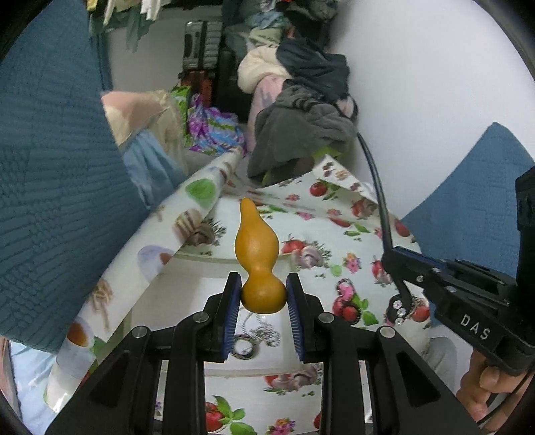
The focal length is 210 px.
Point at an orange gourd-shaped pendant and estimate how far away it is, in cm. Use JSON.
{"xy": [257, 248], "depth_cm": 12.6}
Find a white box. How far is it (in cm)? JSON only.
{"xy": [201, 291], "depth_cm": 35.9}
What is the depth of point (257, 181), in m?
1.079
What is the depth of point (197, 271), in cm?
34.7
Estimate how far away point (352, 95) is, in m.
0.882
